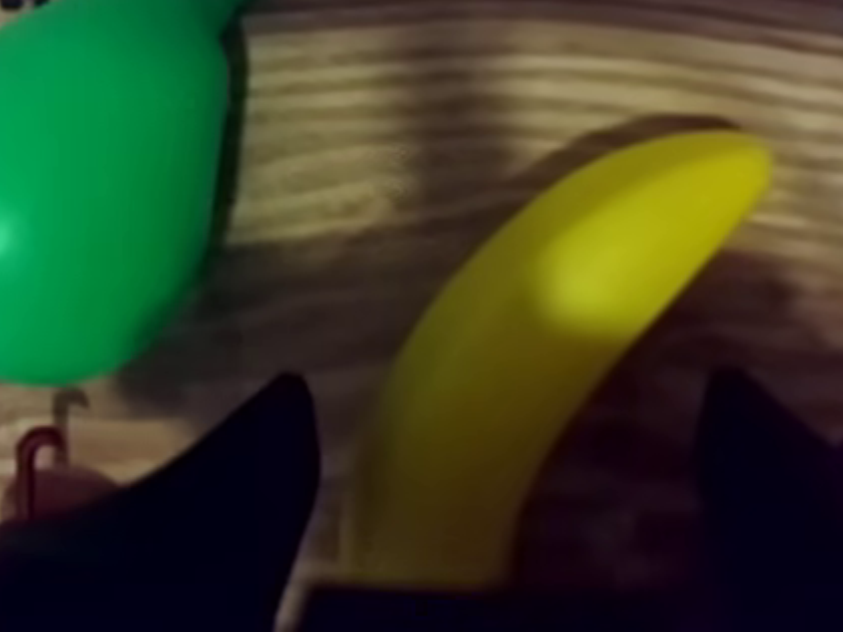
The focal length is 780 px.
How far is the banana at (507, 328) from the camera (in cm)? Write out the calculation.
Real size: about 2.8 cm
Edges: (446, 286), (594, 387)
Size in the image = sqrt((594 - 446)^2 + (387 - 286)^2) = 179 px
Depth = focal length * real size / size in the image = 780 * 2.8 / 179 = 12.2 cm
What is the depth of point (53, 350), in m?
0.109
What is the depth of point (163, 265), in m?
0.119
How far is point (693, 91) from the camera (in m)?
0.140
